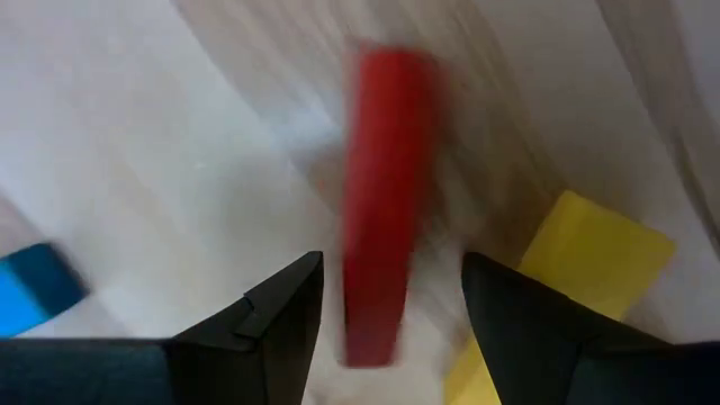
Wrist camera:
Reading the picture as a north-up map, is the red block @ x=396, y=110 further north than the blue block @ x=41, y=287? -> Yes.
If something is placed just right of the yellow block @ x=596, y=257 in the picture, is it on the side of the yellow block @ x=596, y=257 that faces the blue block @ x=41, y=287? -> No.
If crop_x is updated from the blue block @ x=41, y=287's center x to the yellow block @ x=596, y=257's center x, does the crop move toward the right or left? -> Right.
